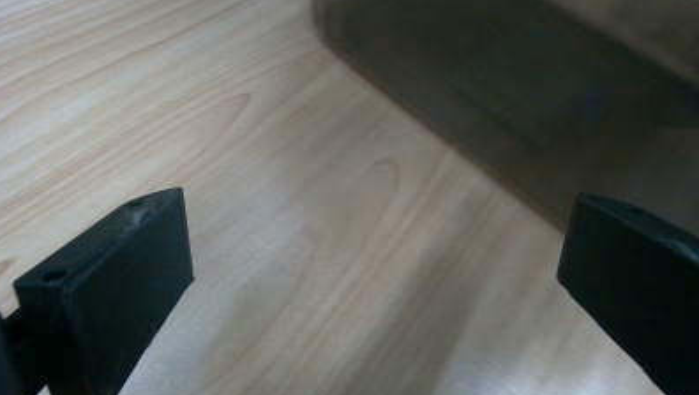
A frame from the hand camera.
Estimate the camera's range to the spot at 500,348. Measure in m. The depth is 0.122 m.
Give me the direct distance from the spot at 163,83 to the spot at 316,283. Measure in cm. 10.6 cm or so.
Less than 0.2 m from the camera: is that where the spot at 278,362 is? yes
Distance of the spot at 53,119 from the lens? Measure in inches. I'd say 5.6 in.
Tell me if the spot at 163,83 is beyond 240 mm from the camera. no
